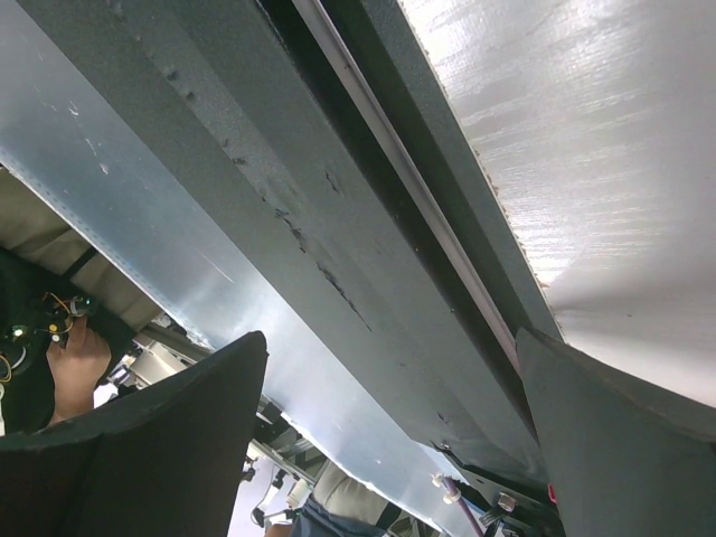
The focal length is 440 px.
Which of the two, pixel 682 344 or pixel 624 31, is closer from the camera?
pixel 624 31

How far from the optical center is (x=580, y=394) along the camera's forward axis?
94mm

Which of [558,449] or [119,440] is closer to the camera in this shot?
[119,440]

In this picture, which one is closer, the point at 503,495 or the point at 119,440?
the point at 119,440

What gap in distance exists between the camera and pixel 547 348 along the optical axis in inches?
4.48

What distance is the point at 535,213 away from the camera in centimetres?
11.3

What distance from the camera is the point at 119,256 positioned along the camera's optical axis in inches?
19.46

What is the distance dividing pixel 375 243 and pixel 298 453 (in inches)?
134.74

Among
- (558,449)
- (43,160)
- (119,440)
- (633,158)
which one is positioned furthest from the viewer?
(43,160)

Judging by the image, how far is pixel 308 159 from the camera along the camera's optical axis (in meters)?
0.150

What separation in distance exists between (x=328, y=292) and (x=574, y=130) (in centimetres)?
15.2

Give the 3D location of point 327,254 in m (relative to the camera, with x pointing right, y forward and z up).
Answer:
(-0.015, 0.194, 0.009)

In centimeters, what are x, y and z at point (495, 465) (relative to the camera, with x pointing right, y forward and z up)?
(8.7, 27.9, -12.3)

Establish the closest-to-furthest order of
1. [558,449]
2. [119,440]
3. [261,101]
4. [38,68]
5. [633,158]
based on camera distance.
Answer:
1. [119,440]
2. [633,158]
3. [558,449]
4. [261,101]
5. [38,68]

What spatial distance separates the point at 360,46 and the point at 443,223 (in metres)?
0.066

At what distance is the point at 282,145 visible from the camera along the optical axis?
152 millimetres

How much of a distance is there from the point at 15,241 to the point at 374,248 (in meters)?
0.787

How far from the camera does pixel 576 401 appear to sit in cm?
9.7

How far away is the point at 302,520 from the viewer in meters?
1.669

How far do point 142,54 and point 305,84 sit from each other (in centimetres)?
7.5

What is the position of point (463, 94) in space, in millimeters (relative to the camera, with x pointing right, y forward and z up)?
(23, 98, 41)

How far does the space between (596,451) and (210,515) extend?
8.4cm

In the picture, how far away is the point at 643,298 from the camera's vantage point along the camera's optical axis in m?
0.113
